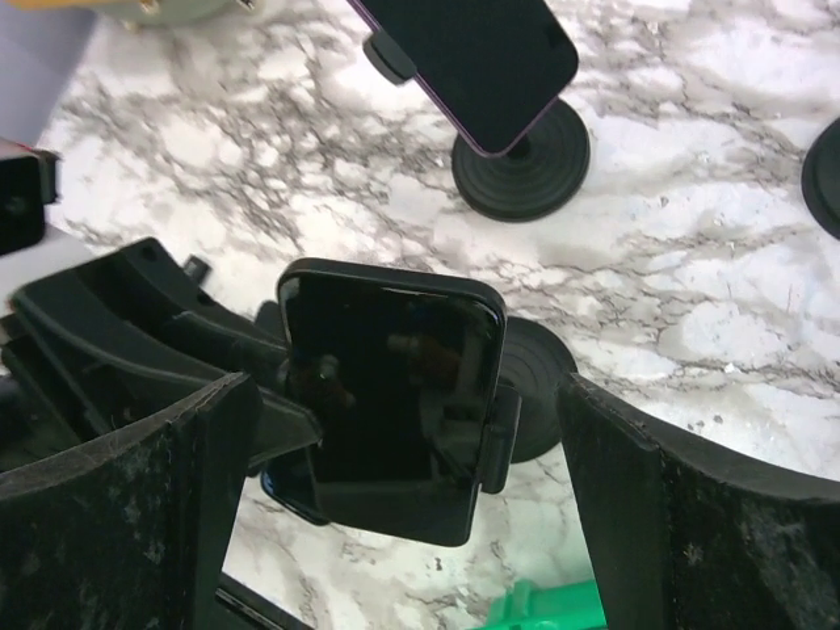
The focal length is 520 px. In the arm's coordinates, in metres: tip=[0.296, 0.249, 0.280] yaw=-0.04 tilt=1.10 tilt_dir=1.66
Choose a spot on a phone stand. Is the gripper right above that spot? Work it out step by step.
Phone stand: at (820, 169)
Spot straight below the gripper: (420, 390)
Error right in the image ≈ 0.233 m
Error up in the image ≈ 0.160 m
Image right, in the arm's axes = (cos(yaw), sin(yaw)) = (cos(-0.04), sin(-0.04)) = (0.999, -0.040)
Image up, in the arm's axes = (-sin(yaw), cos(yaw)) = (0.040, 0.999)
Move = error right × image right + error up × image up = 0.233 × (0.999, -0.040) + 0.160 × (0.040, 0.999) = (0.239, 0.151) m
New position = tip + move = (0.296, 0.249) + (0.239, 0.151) = (0.535, 0.400) m
Length of the move = √(0.239² + 0.151²) = 0.283 m
Lined up (within 0.02 m)? 0.283 ≥ 0.02, so no
